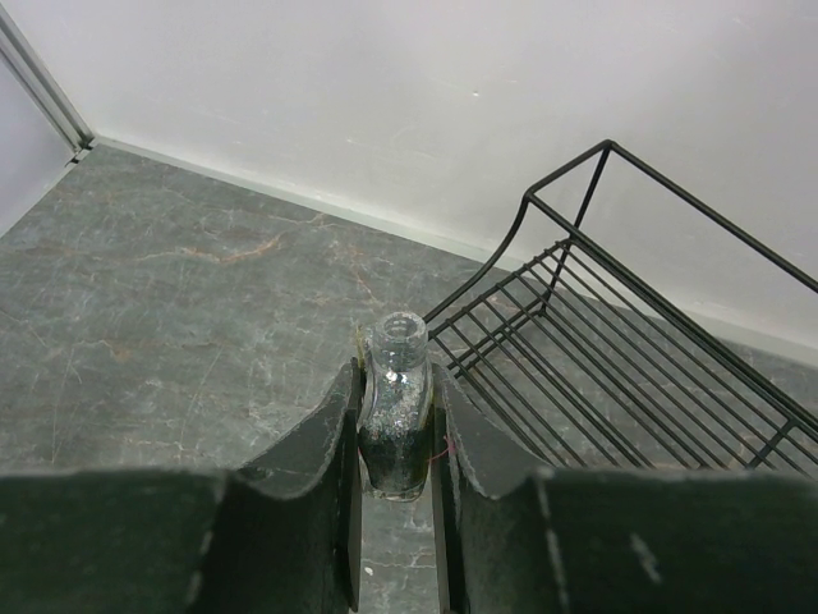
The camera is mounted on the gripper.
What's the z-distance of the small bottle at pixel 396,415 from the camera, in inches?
roughly 4.6 in
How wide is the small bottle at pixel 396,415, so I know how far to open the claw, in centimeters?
roughly 1.6 cm
